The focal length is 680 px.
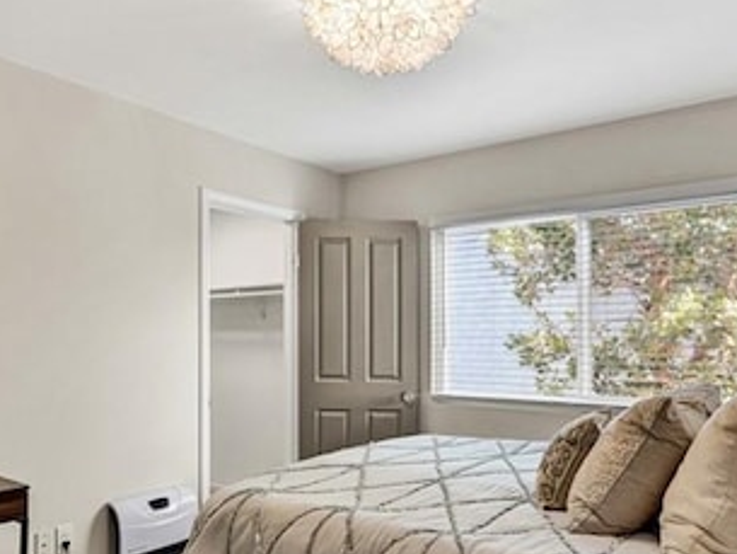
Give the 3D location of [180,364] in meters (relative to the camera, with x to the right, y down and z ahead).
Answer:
(-1.04, 0.48, 3.59)

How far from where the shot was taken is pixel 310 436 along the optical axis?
4376 millimetres

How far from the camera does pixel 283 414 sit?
454 centimetres

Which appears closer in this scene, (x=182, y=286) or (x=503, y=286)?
(x=182, y=286)

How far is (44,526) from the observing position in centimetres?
284

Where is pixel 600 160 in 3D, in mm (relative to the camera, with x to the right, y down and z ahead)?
(1247, -624, 3935)

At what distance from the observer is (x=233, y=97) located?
335cm

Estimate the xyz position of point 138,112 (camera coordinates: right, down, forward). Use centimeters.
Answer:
(-118, -83, 341)

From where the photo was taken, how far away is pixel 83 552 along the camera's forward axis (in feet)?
9.84

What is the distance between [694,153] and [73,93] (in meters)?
3.06

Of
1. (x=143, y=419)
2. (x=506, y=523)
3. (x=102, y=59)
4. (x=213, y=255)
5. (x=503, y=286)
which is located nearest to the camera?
(x=506, y=523)

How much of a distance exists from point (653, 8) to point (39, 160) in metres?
2.52

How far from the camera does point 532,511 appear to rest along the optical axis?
2022 millimetres

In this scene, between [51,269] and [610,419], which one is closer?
[610,419]

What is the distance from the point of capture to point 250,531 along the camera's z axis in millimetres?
2008

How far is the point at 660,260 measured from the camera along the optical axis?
3.77m

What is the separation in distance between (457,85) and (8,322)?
89.5 inches

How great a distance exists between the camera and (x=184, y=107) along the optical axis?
11.4ft

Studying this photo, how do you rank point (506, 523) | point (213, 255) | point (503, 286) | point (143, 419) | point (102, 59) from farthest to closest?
point (213, 255)
point (503, 286)
point (143, 419)
point (102, 59)
point (506, 523)

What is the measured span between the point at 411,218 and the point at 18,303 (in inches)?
102

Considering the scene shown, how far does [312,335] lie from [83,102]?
2.03m

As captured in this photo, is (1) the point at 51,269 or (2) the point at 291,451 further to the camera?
(2) the point at 291,451

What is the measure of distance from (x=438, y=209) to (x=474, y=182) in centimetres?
29
